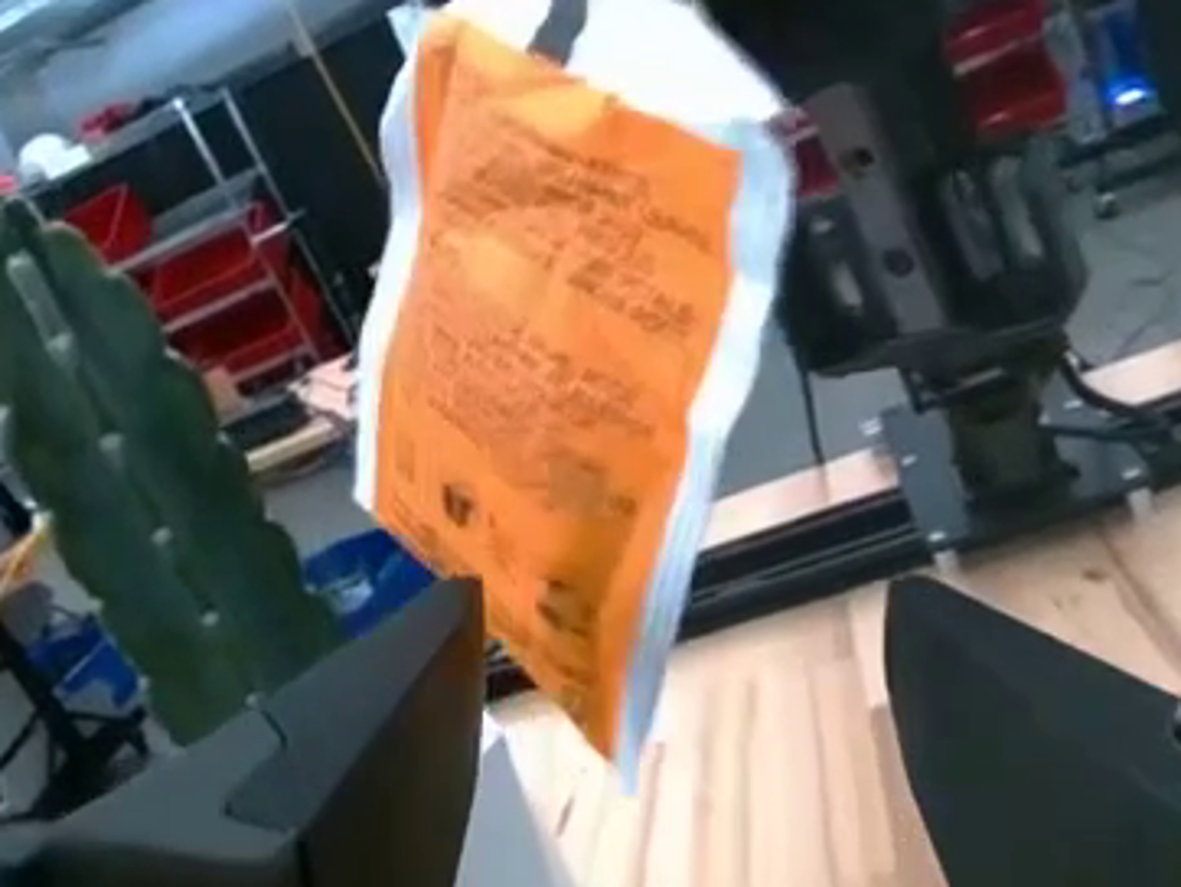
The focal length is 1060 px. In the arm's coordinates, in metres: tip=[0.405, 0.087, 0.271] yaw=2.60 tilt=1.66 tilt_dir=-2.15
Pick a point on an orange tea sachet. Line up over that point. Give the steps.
Orange tea sachet: pixel (559, 340)
Going straight down, the gripper lands at: (693, 630)
Error right in the picture: about -0.001 m
Error up in the picture: about 0.010 m
Picture right, in the arm's axes = (cos(yaw), sin(yaw)) = (cos(2.60), sin(2.60)) = (-0.857, 0.516)
Picture up, in the arm's axes = (-sin(yaw), cos(yaw)) = (-0.516, -0.857)
Move = error right * picture right + error up * picture up = -0.001 * (-0.857, 0.516) + 0.010 * (-0.516, -0.857) = (-0.004, -0.009) m
Goal = tip + move = (0.405, 0.087) + (-0.004, -0.009) = (0.401, 0.078) m
Length of the move = sqrt((-0.004)^2 + (-0.009)^2) = 0.010 m
Lined up before the move (within 0.02 m)? 0.010 < 0.02, so yes
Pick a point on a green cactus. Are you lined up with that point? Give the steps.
Green cactus: pixel (132, 487)
Going straight down, the gripper lands at: (693, 630)
Error right in the picture: about -0.155 m
Error up in the picture: about 0.201 m
Picture right, in the arm's axes = (cos(yaw), sin(yaw)) = (cos(2.60), sin(2.60)) = (-0.857, 0.516)
Picture up, in the arm's axes = (-sin(yaw), cos(yaw)) = (-0.516, -0.857)
Move = error right * picture right + error up * picture up = -0.155 * (-0.857, 0.516) + 0.201 * (-0.516, -0.857) = (0.029, -0.252) m
Goal = tip + move = (0.405, 0.087) + (0.029, -0.252) = (0.434, -0.165) m
Length of the move = sqrt(0.029^2 + (-0.252)^2) = 0.254 m
Lined up (within 0.02 m)? 0.254 >= 0.02, so no
